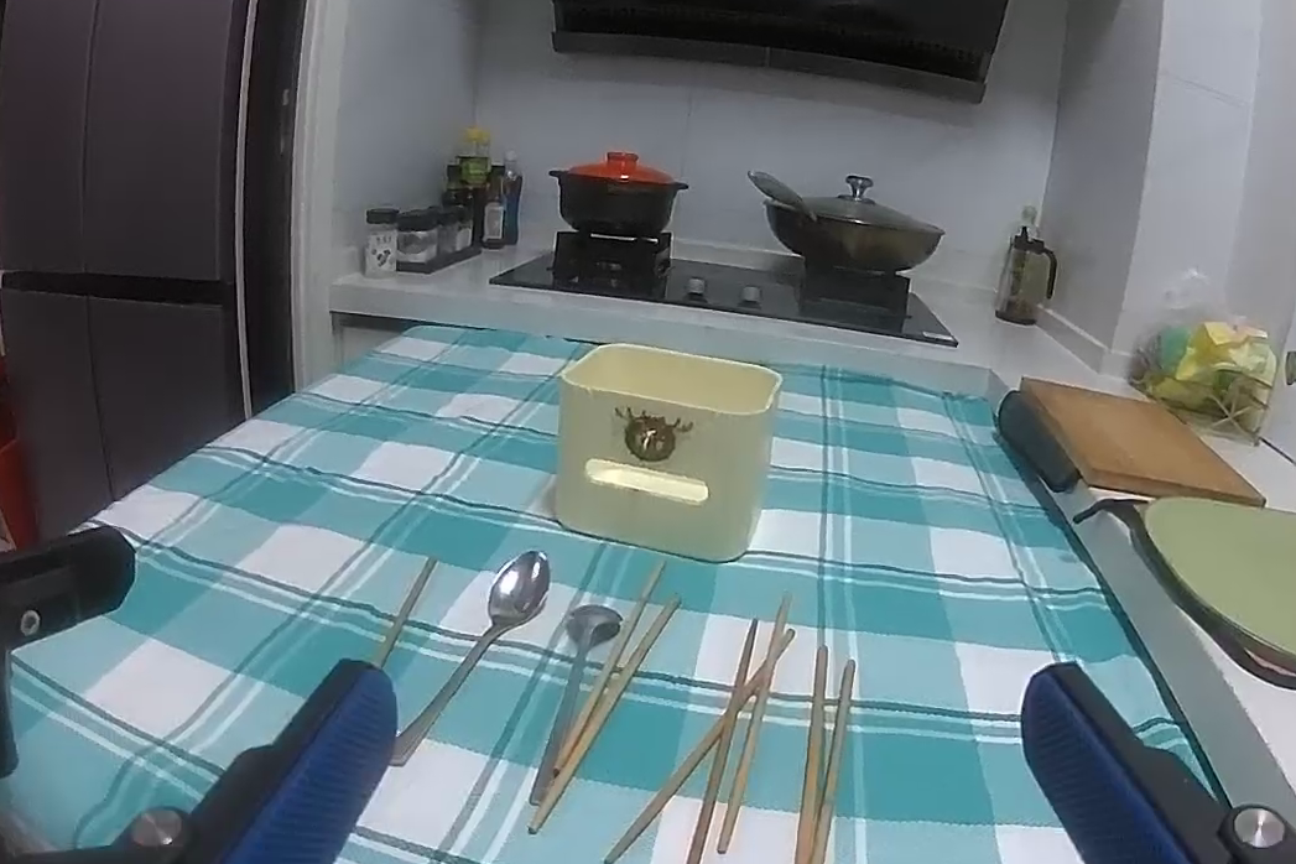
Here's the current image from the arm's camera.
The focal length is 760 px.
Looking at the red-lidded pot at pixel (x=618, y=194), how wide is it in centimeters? ~20.1cm.
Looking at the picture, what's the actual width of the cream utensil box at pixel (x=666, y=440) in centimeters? ~16.0cm.
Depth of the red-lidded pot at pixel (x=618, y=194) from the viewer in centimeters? ~123.9cm.
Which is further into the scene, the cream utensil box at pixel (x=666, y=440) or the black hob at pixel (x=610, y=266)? The black hob.
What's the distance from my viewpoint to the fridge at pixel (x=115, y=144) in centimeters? ~99.0cm.
